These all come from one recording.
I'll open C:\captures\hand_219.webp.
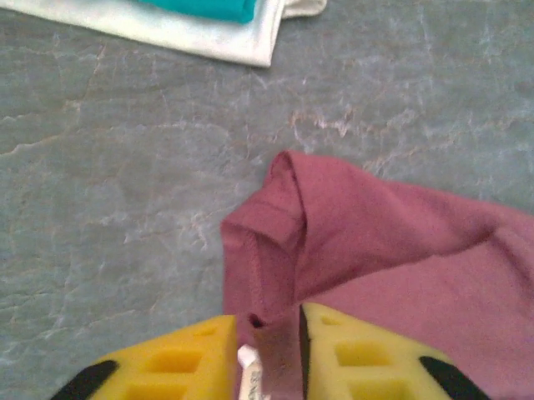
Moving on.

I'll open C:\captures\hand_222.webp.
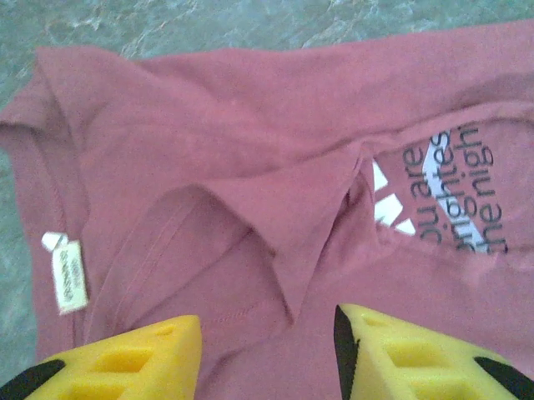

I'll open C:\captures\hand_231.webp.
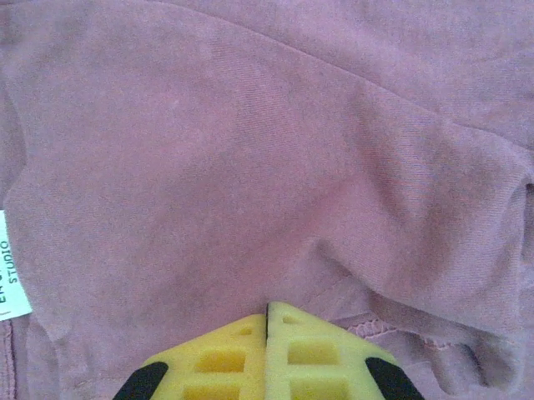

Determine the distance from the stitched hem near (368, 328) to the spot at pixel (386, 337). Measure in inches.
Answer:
The direct distance between the stitched hem near (368, 328) and the spot at pixel (386, 337) works out to 0.3 in.
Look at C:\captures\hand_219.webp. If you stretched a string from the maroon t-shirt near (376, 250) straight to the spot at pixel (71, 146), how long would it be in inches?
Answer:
The real-world distance between the maroon t-shirt near (376, 250) and the spot at pixel (71, 146) is approximately 7.8 in.
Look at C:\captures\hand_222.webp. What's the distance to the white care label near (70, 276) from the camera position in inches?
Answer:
The white care label near (70, 276) lies at roughly 7.8 in from the camera.
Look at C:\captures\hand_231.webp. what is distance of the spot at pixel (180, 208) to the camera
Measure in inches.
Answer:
The spot at pixel (180, 208) lies at roughly 4.6 in from the camera.
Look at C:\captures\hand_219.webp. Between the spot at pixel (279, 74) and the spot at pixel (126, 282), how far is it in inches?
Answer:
The actual distance between the spot at pixel (126, 282) and the spot at pixel (279, 74) is close to 6.4 in.
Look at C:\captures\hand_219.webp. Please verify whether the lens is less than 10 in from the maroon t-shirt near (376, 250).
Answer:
yes
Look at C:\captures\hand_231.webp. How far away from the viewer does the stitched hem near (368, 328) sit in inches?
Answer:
The camera is separated from the stitched hem near (368, 328) by 4.4 in.
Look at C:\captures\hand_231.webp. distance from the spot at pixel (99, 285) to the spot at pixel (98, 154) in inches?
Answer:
The estimated distance from the spot at pixel (98, 154) to the spot at pixel (99, 285) is 1.8 in.
